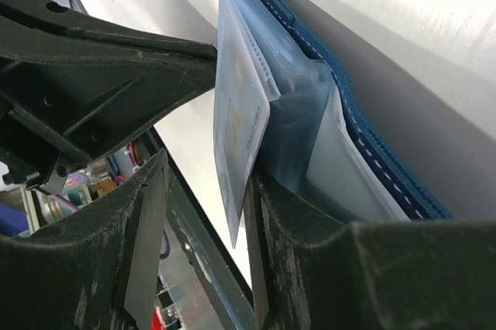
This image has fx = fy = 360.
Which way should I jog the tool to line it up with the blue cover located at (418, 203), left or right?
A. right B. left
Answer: A
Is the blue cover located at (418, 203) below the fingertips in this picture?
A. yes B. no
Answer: A
